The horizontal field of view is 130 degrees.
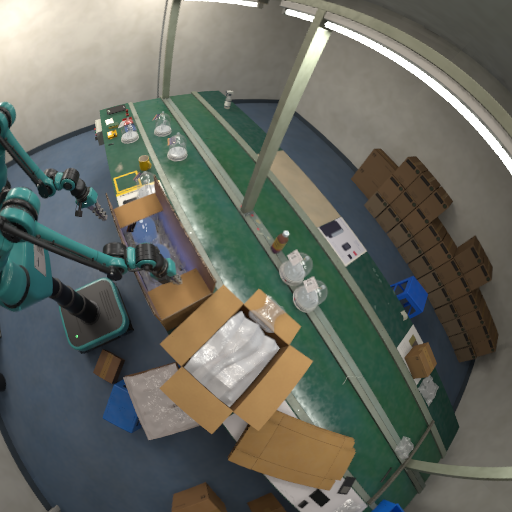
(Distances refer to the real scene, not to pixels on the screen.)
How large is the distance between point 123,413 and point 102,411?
1.289 ft

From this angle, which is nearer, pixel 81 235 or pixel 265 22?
pixel 81 235

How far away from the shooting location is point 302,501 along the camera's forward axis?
707mm

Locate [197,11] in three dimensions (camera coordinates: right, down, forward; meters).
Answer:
(-0.823, -3.439, 1.743)

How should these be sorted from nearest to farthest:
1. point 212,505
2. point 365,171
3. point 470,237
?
point 212,505
point 470,237
point 365,171

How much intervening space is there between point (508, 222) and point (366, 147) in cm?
259.0

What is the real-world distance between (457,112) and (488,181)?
100.3 cm

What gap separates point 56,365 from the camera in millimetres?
1231

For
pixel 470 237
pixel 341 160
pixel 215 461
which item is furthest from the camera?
pixel 341 160

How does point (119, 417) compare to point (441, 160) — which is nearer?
point (119, 417)

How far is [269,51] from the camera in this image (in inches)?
115.07

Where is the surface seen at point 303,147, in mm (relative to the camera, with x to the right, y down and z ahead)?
(815, -1861, 3514)

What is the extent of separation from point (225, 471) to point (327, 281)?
176.2cm

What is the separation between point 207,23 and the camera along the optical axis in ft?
6.560

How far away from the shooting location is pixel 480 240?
6.860 ft

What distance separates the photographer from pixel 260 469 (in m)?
0.762

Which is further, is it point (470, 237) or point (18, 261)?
point (470, 237)

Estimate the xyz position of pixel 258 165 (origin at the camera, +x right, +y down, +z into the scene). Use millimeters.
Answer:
(13, -483, 1140)

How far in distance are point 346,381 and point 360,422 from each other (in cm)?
31.5

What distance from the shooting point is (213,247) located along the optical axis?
4.378 ft

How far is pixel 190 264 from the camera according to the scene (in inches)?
40.56

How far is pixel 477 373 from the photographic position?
205.7cm

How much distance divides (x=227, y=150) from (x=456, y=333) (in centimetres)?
398.6
